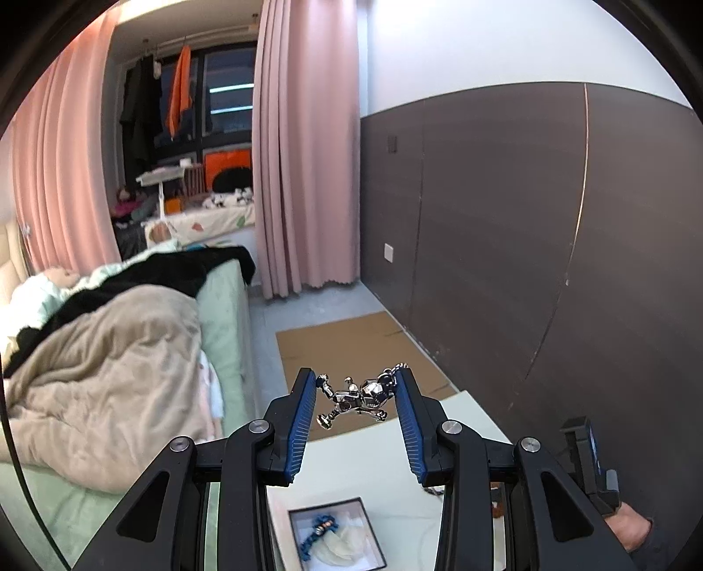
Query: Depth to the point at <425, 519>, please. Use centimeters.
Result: 30.8cm.
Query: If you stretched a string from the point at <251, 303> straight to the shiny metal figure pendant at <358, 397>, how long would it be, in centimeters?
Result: Around 176.7cm.
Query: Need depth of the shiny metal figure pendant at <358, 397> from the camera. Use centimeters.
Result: Close to 13.8cm.
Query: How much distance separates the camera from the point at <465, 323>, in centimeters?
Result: Its depth is about 100.3cm.
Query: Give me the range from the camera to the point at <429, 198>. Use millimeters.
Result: The point at <429, 198> sits about 1078mm away.
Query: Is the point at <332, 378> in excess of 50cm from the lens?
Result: Yep
